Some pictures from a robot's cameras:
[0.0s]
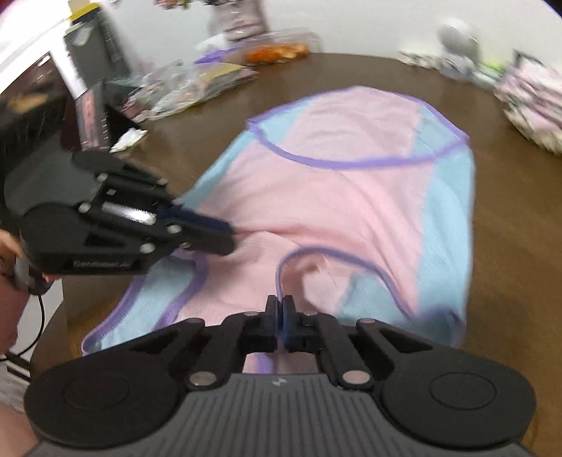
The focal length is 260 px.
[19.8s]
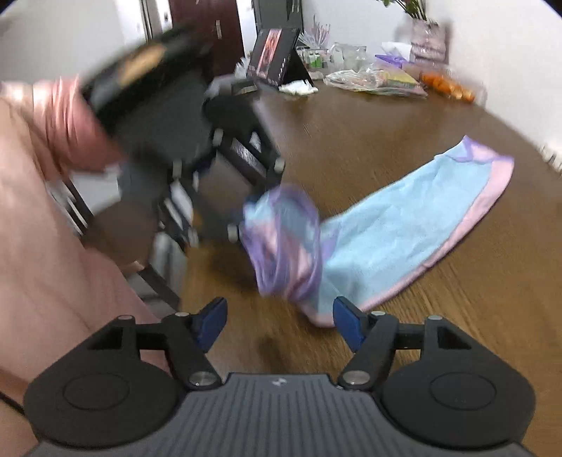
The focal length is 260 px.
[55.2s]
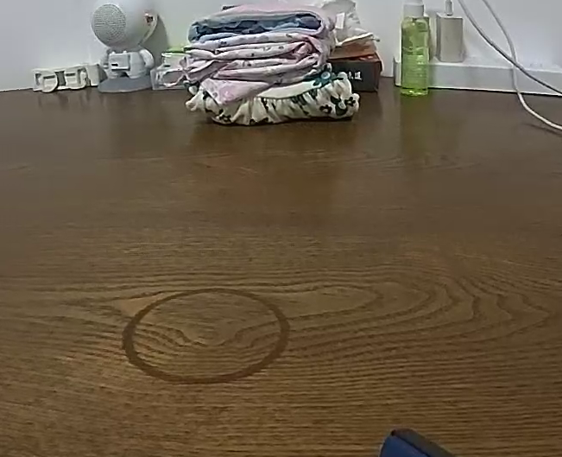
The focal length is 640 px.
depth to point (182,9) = 0.802 m
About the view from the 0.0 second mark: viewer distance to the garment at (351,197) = 0.218 m
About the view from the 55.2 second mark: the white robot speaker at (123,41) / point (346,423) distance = 0.649 m
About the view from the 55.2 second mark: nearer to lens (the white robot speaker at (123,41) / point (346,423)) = point (346,423)
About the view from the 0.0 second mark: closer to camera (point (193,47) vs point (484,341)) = point (484,341)
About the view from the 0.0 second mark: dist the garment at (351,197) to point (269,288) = 0.104 m
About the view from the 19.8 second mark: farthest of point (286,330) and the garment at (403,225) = the garment at (403,225)
